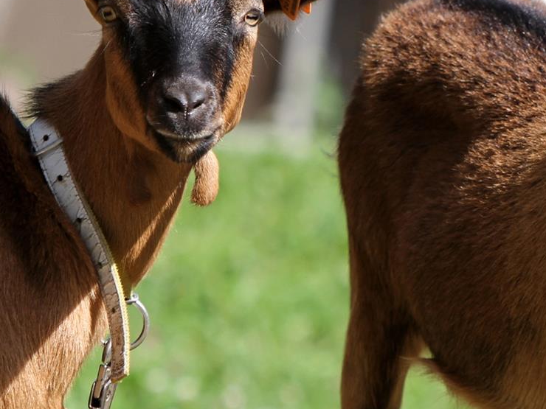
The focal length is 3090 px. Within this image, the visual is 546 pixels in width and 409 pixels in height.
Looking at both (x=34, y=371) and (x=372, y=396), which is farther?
(x=372, y=396)

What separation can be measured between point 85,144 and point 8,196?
0.29 metres

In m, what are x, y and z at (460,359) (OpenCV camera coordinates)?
(0.56, 0.46, 9.25)

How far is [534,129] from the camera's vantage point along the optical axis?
29.8 feet

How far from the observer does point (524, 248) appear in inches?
344

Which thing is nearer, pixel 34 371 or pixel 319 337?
pixel 34 371

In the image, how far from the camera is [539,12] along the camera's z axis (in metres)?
10.2

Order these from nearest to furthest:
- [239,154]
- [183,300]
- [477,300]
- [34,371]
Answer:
1. [34,371]
2. [477,300]
3. [183,300]
4. [239,154]

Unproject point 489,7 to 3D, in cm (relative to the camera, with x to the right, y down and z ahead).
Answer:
(71, -65, 1014)

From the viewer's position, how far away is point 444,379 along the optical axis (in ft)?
31.2

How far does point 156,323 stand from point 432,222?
7056 millimetres

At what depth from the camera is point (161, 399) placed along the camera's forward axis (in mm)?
14881

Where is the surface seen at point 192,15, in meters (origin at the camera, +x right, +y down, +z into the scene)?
(-0.19, -0.46, 7.50)

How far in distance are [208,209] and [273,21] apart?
402 inches

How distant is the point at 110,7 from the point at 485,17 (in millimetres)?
2579

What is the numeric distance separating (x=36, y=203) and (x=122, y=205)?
0.23 m

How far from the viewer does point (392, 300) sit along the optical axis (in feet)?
32.6

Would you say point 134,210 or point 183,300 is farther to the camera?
point 183,300

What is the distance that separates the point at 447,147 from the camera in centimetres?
960

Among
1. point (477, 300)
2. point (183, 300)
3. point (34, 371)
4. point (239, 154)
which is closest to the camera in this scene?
point (34, 371)

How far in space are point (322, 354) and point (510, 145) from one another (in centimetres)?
752

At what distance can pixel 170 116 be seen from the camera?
7.23 meters

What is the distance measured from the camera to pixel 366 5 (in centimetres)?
2342
